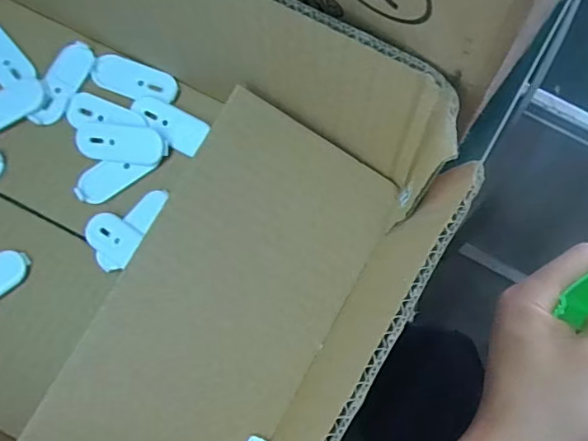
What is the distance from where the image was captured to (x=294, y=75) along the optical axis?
9.71 inches

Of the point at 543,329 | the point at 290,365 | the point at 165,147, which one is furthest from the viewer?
the point at 165,147

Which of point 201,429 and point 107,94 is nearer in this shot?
point 201,429

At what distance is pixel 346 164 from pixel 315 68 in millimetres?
48

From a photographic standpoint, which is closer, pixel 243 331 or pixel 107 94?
pixel 243 331

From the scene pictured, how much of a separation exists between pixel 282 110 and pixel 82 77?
0.402 feet

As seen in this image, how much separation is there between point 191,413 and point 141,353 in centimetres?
3.6

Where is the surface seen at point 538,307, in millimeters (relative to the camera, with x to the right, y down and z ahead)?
(114, 40, 219)

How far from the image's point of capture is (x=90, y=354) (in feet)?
0.736

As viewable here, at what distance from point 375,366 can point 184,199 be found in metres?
0.123

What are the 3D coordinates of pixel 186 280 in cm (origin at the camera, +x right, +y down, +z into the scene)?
(-4.9, 2.8, 23.5)

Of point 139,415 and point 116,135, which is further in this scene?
point 116,135

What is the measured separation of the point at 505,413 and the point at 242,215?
148mm

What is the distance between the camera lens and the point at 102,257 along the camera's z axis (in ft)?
0.878

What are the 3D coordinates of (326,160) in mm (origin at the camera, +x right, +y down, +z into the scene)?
(17, -30, 250)

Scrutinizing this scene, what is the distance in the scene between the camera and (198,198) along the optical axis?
9.48 inches

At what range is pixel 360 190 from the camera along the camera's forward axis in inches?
9.85

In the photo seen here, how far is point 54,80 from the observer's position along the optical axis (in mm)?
298

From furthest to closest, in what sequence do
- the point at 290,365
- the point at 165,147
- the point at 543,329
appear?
the point at 165,147, the point at 290,365, the point at 543,329

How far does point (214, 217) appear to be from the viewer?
24.1 centimetres

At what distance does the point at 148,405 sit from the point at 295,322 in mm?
75

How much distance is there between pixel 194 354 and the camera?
0.233m

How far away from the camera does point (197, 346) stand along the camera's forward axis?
0.764 feet
